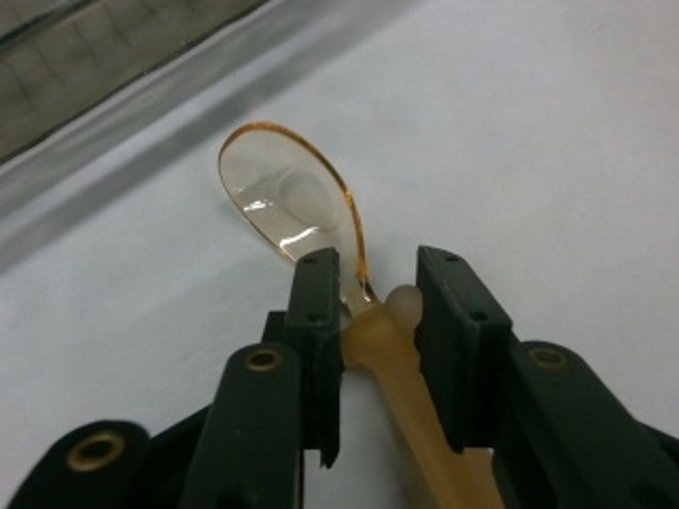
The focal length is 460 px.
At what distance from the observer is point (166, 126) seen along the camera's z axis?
0.403 ft

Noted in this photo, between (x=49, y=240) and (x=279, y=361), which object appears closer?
(x=279, y=361)

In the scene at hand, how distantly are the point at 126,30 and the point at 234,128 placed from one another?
3.3 centimetres

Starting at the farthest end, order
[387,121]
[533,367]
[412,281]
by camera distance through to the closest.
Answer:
[387,121] → [412,281] → [533,367]

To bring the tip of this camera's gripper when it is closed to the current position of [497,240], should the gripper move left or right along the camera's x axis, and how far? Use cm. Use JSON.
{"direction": "right", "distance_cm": 3.1}

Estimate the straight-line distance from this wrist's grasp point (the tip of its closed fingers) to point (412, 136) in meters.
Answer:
0.041

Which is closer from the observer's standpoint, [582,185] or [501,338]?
[501,338]

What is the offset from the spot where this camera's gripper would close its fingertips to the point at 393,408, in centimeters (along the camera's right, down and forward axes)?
(0.1, 2.3, -2.3)

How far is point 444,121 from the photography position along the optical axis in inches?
4.88

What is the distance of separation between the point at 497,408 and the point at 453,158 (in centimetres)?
7.1

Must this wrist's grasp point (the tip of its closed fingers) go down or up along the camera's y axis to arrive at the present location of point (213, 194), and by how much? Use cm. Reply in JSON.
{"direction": "up", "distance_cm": 2.3}

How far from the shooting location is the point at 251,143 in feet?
0.401

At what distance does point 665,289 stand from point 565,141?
45mm

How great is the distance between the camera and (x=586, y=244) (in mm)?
117

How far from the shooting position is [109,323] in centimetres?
11.2

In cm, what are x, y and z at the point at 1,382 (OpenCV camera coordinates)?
(-8.1, 3.1, 10.9)

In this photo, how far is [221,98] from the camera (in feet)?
0.409

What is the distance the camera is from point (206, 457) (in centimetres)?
5.0

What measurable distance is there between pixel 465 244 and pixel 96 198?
0.314 ft

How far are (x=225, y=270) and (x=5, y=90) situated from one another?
0.062 metres

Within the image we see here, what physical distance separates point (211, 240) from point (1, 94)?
0.055 m

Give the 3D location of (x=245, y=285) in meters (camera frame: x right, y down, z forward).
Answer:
(-0.023, 0.008, 0.114)

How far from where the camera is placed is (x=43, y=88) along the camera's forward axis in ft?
0.348

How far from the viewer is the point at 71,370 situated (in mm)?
109

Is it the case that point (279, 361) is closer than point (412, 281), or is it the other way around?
point (279, 361)

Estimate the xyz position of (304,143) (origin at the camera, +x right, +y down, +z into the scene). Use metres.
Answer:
(-0.009, -0.030, 0.122)

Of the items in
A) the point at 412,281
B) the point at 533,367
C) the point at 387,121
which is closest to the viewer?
the point at 533,367
